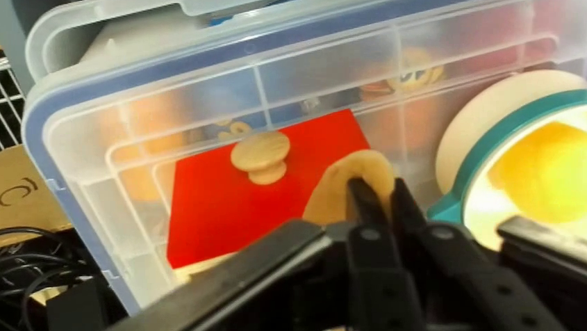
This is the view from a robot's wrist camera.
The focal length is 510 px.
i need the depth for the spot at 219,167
Approx. 0.300 meters.
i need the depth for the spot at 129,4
Approx. 0.332 meters.
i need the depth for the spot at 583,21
Approx. 0.321 meters.
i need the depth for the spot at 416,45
Approx. 0.314 meters.
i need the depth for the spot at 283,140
Approx. 0.268 meters.
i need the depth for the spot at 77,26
Approx. 0.363 meters.
